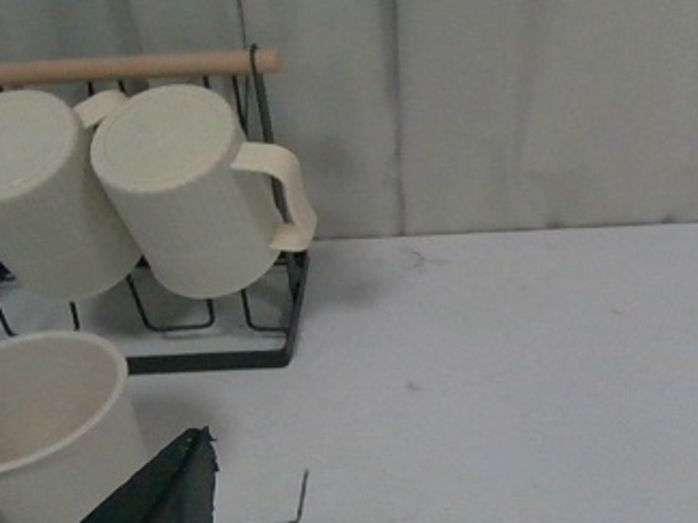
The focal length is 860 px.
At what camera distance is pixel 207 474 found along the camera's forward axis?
10.2cm

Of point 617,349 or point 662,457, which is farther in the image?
point 617,349

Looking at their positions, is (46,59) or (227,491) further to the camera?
(46,59)

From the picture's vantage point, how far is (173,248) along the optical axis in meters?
0.472

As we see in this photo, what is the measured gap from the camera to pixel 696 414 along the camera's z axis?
1.528 feet

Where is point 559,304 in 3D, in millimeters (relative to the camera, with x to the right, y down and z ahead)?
(142, 29, 567)

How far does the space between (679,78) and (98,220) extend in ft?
1.237

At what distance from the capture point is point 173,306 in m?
0.576

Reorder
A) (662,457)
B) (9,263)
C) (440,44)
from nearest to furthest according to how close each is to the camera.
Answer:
(662,457), (9,263), (440,44)

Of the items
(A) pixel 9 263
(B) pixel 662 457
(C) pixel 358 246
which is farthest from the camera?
(C) pixel 358 246

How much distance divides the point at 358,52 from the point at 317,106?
0.161 feet

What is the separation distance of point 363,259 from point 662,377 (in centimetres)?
23.9

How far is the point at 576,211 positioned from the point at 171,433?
333 mm

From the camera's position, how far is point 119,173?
440 millimetres

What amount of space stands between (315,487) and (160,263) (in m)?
0.149

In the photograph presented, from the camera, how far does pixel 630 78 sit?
0.556 meters

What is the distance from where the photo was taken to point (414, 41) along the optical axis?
0.543 m

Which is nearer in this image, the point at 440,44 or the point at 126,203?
the point at 126,203

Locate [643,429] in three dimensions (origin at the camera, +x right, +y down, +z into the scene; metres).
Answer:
(0.162, 0.093, 0.459)

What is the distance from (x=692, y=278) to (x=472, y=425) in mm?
214

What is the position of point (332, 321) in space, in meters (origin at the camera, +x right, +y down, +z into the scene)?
(-0.009, 0.040, 0.575)

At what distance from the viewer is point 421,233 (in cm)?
66.1

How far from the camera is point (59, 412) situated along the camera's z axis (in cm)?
44.6
